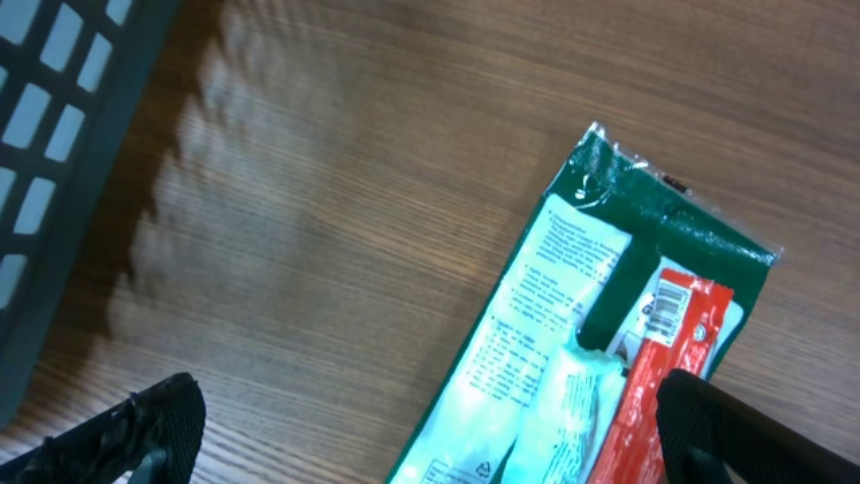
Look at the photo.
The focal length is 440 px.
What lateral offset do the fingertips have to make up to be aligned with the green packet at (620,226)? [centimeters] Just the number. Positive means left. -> -10.5
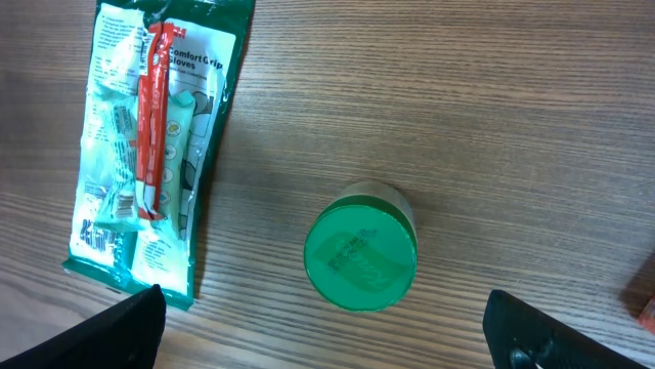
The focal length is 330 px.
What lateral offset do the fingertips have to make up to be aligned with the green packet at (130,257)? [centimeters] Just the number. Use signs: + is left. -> +18.9
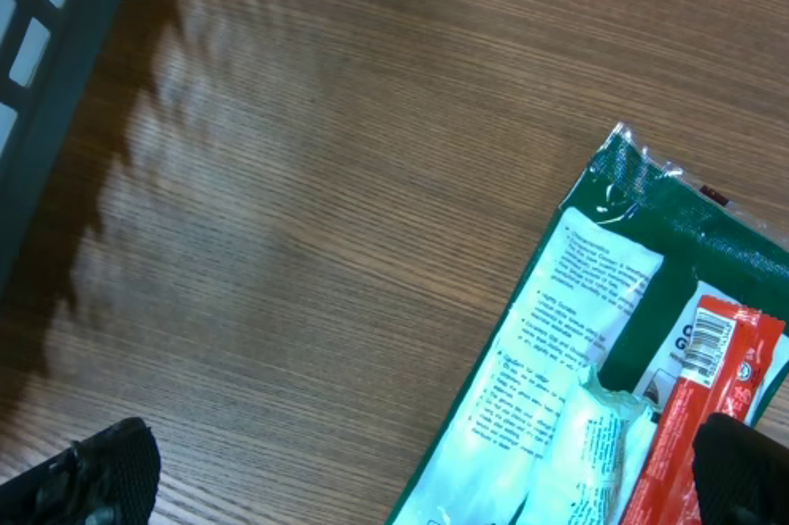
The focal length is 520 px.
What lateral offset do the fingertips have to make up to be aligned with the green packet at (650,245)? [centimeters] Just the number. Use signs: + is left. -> -10.6
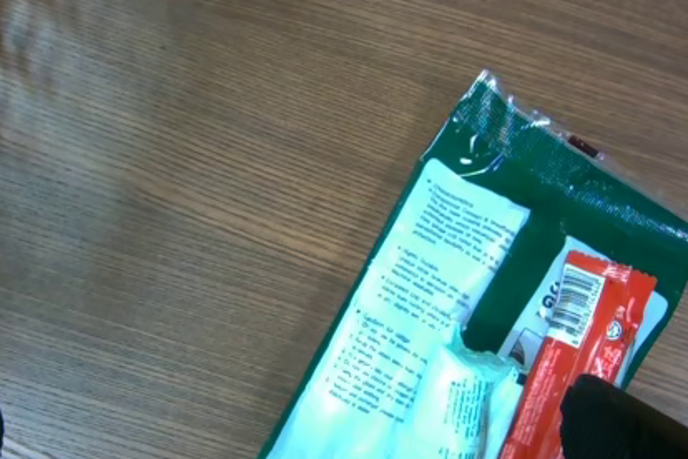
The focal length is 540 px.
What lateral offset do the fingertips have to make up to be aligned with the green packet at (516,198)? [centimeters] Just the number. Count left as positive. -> -10.5
